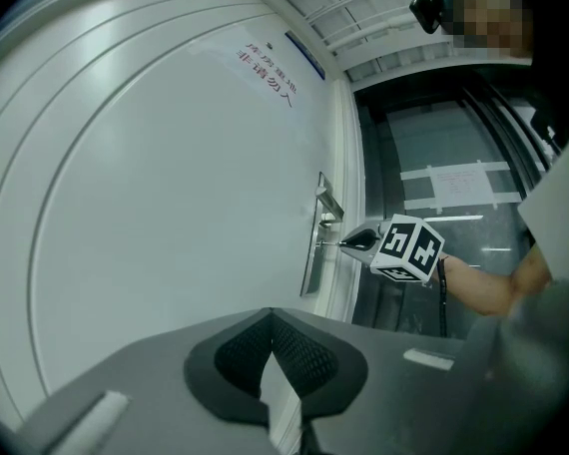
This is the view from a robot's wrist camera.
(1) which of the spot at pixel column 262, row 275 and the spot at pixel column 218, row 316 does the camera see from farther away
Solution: the spot at pixel column 262, row 275
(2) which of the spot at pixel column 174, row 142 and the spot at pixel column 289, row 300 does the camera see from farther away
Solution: the spot at pixel column 289, row 300
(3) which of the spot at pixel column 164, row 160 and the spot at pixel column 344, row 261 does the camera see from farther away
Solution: the spot at pixel column 344, row 261
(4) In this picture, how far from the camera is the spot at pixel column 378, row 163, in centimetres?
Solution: 71.5 cm
